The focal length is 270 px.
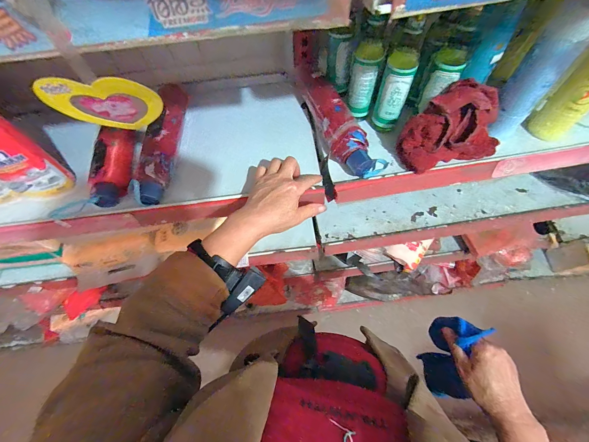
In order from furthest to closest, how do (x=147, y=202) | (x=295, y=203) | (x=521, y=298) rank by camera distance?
(x=521, y=298) → (x=147, y=202) → (x=295, y=203)

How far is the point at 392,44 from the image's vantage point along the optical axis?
410 millimetres

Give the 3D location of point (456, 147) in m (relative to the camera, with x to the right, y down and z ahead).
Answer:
(0.271, -0.123, 0.446)

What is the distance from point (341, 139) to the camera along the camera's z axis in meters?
0.463

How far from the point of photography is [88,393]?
24.4 centimetres

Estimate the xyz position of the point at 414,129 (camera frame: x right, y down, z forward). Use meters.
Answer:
(0.197, -0.151, 0.437)

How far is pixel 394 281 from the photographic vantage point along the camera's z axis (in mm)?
1031

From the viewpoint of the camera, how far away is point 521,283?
4.196 feet

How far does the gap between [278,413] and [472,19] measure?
1.817 feet

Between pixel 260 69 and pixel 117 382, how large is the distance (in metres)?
0.604

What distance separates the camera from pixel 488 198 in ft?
2.503

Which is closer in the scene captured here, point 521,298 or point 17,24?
point 17,24

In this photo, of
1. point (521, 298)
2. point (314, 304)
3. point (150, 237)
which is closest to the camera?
point (150, 237)

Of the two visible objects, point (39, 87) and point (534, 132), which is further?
point (534, 132)

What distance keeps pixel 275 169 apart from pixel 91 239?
0.481 meters

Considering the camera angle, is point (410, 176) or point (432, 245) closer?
point (410, 176)

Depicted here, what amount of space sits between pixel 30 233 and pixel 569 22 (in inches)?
35.39

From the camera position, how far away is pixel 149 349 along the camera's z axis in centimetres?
28.3

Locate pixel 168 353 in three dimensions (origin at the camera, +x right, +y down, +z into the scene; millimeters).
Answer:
(-140, 148, 296)

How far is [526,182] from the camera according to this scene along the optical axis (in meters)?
0.771

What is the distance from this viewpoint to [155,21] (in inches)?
7.86

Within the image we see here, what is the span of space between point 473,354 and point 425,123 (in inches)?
13.96

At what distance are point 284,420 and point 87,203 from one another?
0.424 m
